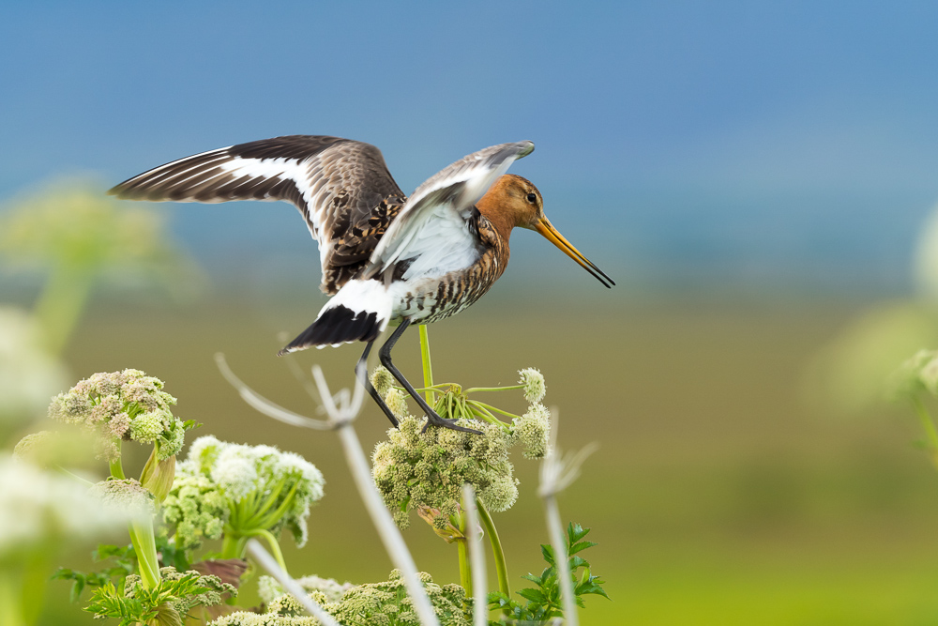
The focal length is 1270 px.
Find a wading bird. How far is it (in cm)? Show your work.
Position in the image: (376, 229)
Edges: (113, 188), (609, 285)
Size in the image = √((609 - 113)² + (285 - 188)²) = 505 px
True size ≈ 43.0 cm
Depth = focal length · true size / size in the image = 1270 · 43.0 / 505 = 108.1 cm
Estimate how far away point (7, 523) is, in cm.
75.7
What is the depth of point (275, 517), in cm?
119.0
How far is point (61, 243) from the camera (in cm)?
95.0
